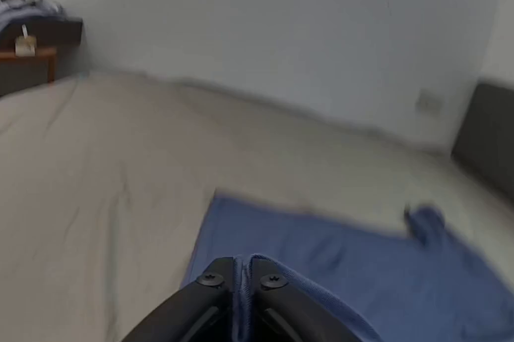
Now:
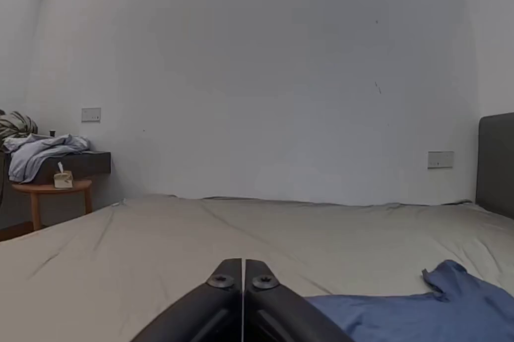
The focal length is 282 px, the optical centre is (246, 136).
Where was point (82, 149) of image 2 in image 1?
[52, 14]
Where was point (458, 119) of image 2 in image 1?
[457, 71]
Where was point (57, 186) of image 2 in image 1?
[18, 52]
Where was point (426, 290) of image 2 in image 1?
[407, 234]
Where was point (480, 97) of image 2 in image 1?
[487, 60]
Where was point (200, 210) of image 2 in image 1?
[171, 93]
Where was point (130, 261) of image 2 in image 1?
[86, 142]
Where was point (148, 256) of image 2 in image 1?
[108, 137]
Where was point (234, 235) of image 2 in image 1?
[206, 126]
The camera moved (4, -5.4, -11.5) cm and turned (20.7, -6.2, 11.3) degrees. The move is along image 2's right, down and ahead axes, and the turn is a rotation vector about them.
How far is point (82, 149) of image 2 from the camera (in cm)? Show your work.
Match in image 1: (52, 14)
Lens distortion: too large to triangulate
Depth by eye ~ 144.6 cm
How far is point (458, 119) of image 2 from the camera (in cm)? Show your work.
Match in image 1: (457, 71)
Lens distortion: too large to triangulate
Depth by eye ~ 133.6 cm
